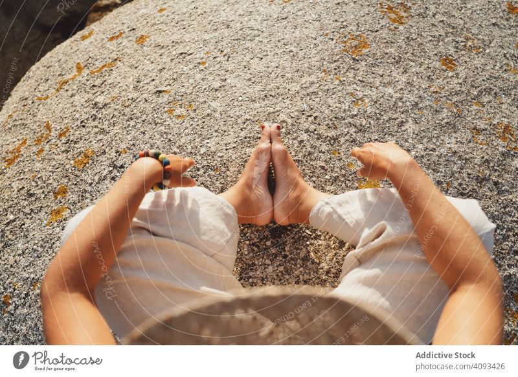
- required jaw opening for the beaded bracelet at [164, 164] (inches): 2.6
- the beaded bracelet at [164, 164] distance from viewpoint (inches): 28.6
